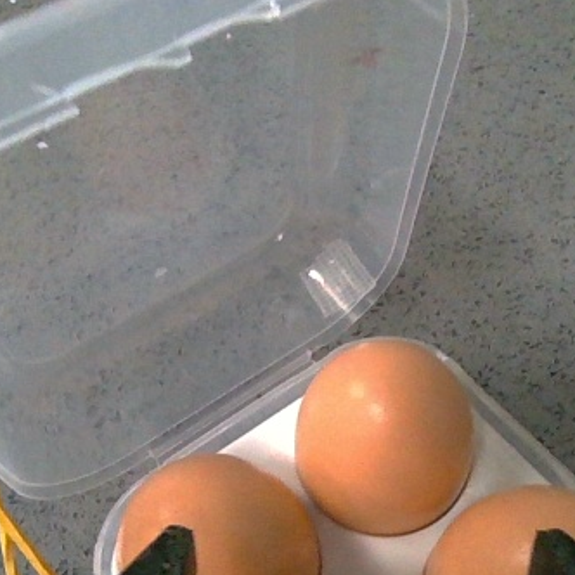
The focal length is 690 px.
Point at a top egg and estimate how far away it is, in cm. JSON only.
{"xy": [385, 437], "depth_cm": 14.5}
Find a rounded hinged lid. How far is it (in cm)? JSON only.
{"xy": [123, 262], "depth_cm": 24.3}
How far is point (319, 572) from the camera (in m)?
0.15
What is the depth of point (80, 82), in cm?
7.9
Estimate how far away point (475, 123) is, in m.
0.28
